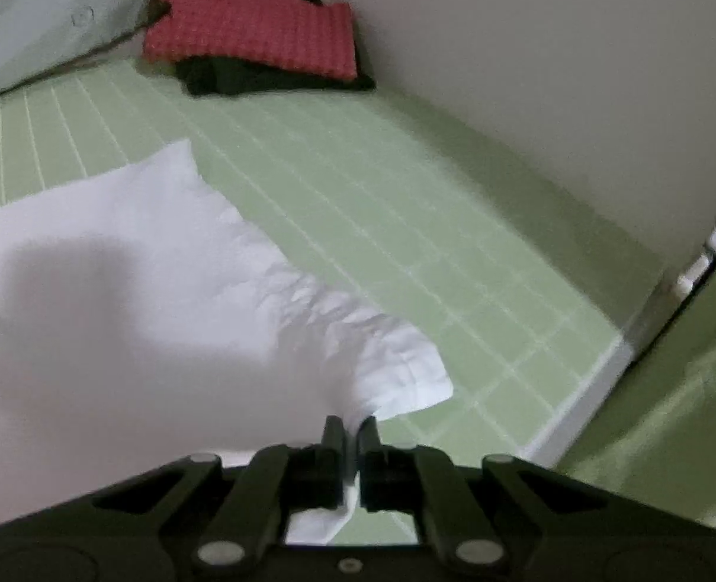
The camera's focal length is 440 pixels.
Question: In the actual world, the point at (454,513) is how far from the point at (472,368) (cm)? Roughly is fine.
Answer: ~20 centimetres

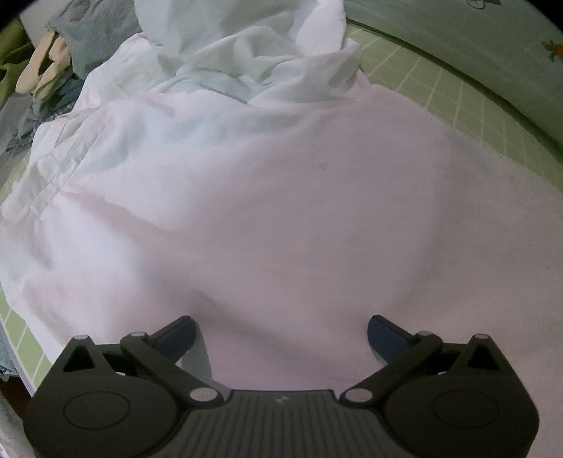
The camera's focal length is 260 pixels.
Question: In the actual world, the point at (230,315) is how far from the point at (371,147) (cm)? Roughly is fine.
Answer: ~17 centimetres

